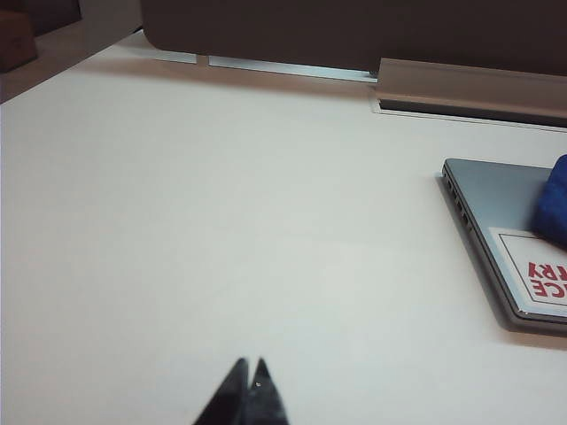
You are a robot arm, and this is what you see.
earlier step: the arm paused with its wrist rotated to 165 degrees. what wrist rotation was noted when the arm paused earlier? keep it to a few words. 165 degrees
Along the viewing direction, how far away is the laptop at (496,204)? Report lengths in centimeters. 37.9 centimetres
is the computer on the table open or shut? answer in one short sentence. it's shut.
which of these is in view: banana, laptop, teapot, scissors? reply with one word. laptop
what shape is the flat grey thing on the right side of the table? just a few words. rectangular with rounded corners
